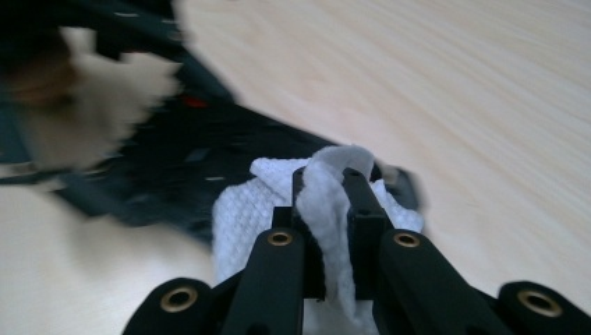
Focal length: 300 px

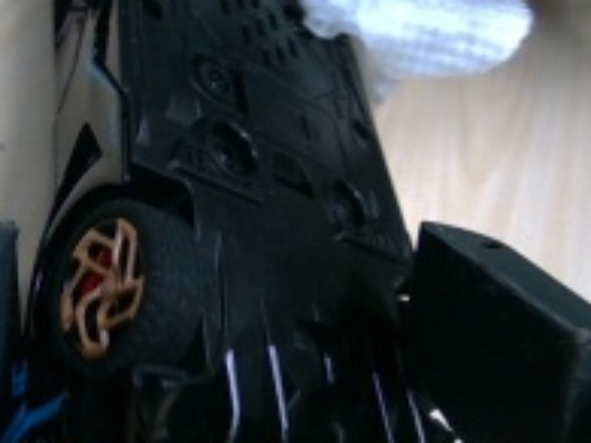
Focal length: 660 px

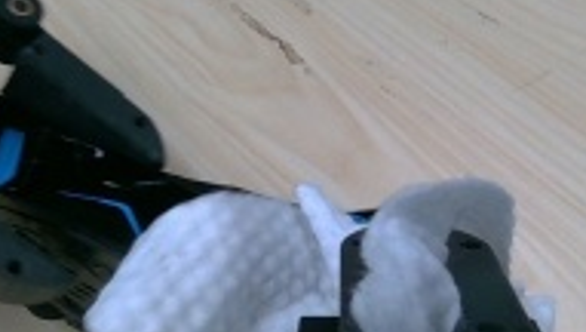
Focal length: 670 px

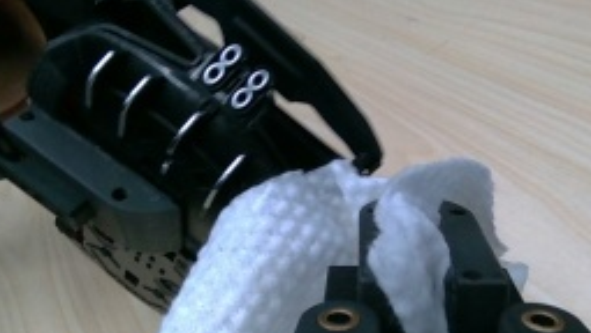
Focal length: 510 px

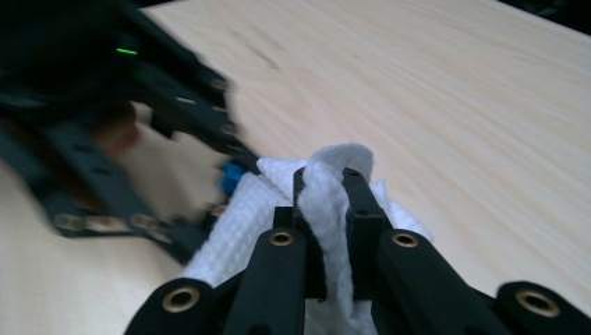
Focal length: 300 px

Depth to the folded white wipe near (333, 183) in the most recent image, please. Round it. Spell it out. eight centimetres
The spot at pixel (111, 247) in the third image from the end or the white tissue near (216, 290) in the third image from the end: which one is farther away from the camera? the spot at pixel (111, 247) in the third image from the end
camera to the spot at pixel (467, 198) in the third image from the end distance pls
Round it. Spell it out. ten centimetres
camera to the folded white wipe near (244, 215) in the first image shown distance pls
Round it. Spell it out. nine centimetres
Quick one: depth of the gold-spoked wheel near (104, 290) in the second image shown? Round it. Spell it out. seven centimetres
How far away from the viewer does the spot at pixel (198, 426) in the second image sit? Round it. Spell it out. seven centimetres
